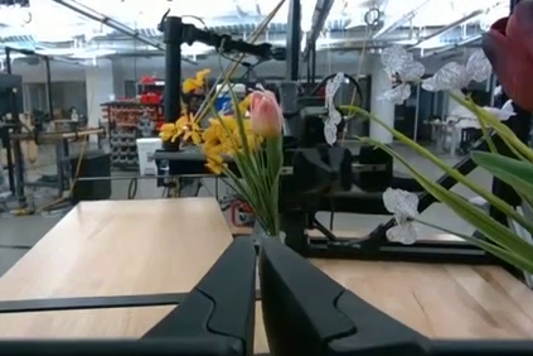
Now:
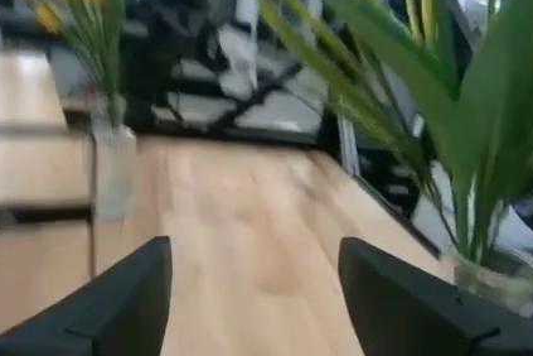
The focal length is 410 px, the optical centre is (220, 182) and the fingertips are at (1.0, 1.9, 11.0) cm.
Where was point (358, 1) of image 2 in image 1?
[516, 166]
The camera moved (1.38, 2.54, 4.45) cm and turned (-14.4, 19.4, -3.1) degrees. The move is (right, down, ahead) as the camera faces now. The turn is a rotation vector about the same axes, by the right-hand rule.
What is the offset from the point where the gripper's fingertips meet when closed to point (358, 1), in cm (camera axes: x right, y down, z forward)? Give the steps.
Same point in image 1: (516, 166)
Lens distortion: small
With the camera's turn undone = (516, 166) rotated by (14.4, -19.4, 3.1) degrees = (350, 81)
Parallax in y = 81 - 1 = 80 px
Pixels from centre = 81 - 182 = -101 px
Depth = (focal length * move down - pixels from centre * move ahead) / parallax = (410 * 2.54 - (-101) * 4.45) / 80 = (1041.4 - (-449.45)) / 80 = 1490.85 / 80 = 18.6 cm
Right of the camera = (x - centre x) * depth / focal length = (358 - 220) * 18.6 / 410 = 6.3 cm
Down from the camera = (y - centre y) * depth / focal length = (1 - 182) * 18.6 / 410 = -8.2 cm
From the fingertips = (right, down, depth) - fingertips = (6.3, -8.2, 18.6) - (1.0, 1.9, 11.0) = (5.3, -10.1, 7.6) cm
Would the fingertips close on that exact spot? no
